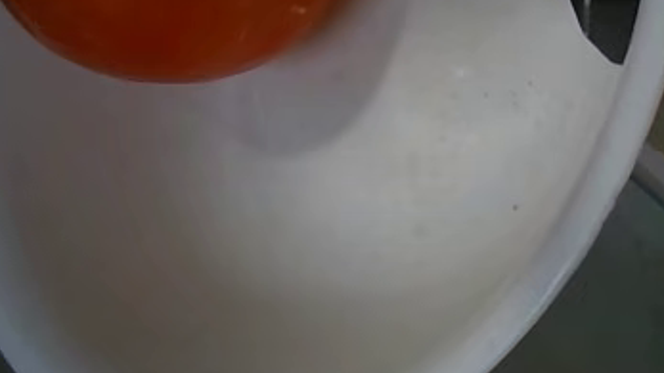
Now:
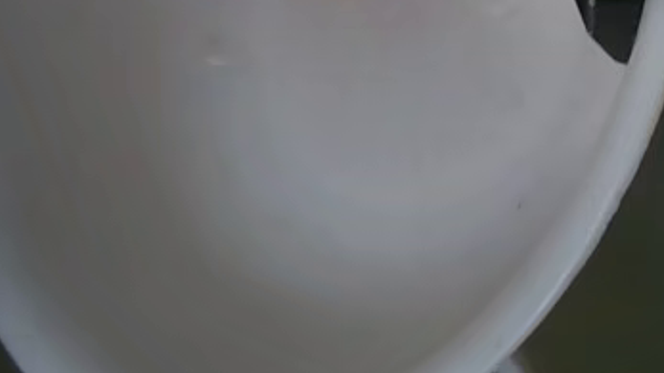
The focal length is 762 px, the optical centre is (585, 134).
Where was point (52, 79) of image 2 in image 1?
out of view
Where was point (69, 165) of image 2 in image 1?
out of view
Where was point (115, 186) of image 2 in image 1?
out of view
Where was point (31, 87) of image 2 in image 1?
out of view
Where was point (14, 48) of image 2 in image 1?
out of view
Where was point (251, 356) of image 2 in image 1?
out of view
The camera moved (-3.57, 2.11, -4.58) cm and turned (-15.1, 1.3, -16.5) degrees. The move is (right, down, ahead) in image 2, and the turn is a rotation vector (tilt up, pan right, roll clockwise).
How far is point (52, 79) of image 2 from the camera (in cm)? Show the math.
Match in image 1: out of view, so can't triangulate
Estimated depth ≈ 15.2 cm
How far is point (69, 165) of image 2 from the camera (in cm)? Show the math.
Match in image 1: out of view, so can't triangulate
Estimated depth ≈ 14.7 cm
